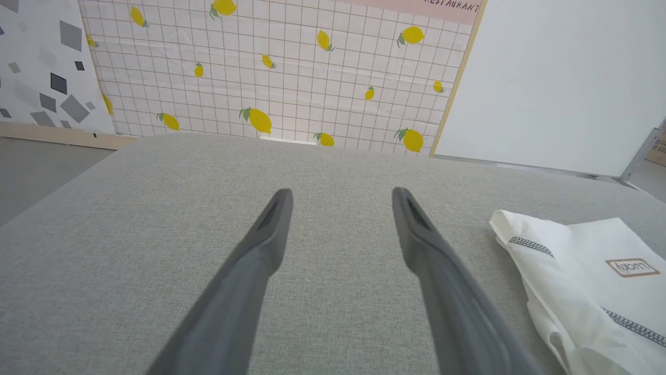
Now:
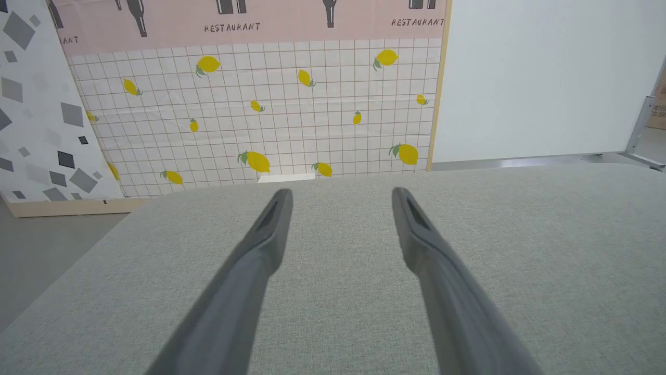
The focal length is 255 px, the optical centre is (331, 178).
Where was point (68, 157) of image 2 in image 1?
[61, 81]
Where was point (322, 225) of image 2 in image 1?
[327, 190]
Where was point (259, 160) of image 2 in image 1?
[261, 119]
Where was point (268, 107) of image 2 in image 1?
[280, 64]
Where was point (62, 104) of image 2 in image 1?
[61, 22]
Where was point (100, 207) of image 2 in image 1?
[89, 139]
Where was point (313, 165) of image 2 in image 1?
[316, 135]
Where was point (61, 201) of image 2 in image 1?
[48, 127]
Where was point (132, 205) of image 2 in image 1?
[123, 142]
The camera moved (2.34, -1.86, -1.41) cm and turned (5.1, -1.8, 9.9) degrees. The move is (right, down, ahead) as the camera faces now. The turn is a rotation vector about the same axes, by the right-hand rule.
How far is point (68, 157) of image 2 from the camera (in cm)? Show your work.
Match in image 1: (61, 81)
Lens distortion: too large to triangulate
Depth by eye ~ 95.4 cm
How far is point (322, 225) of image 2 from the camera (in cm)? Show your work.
Match in image 1: (327, 190)
Lens distortion: small
Corrected for the turn = (327, 190) rotated by (-5.1, 1.8, -9.9) degrees = (339, 213)
Parallax in x = 339 - 322 = 17 px
Pixels from centre = 339 - 331 = 8 px
Depth = (focal length * move right - pixels from centre * move ahead) / parallax = (255 * 2.34 - 8 * (-1.41)) / 17 = (596.7 - (-11.28)) / 17 = 607.98 / 17 = 35.8 cm
